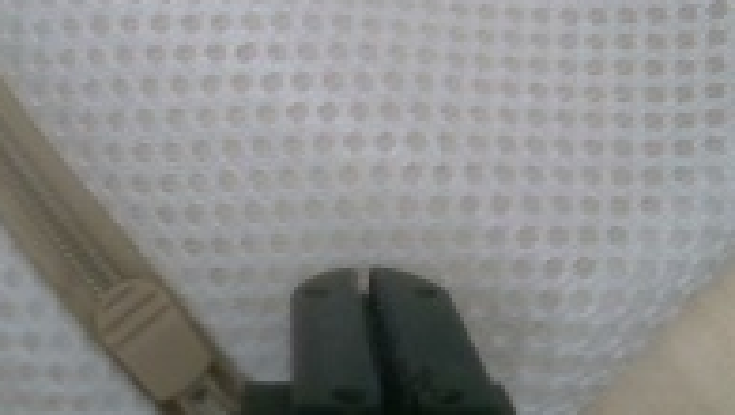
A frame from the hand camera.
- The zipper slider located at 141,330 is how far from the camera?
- 101 mm.
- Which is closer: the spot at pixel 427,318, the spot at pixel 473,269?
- The spot at pixel 427,318.
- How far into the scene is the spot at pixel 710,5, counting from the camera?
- 120 mm.
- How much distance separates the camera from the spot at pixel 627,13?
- 121 mm.
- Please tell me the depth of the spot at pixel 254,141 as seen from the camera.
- 114 mm.
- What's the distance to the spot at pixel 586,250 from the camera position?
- 113 mm.
